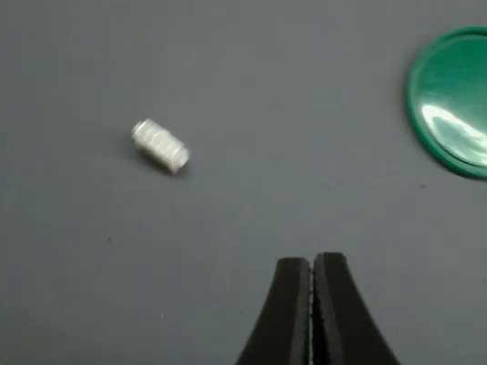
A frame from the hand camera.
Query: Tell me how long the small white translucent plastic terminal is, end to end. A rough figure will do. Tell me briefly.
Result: 3 centimetres end to end.
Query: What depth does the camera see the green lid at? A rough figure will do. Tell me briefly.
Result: Depth: 31 centimetres.
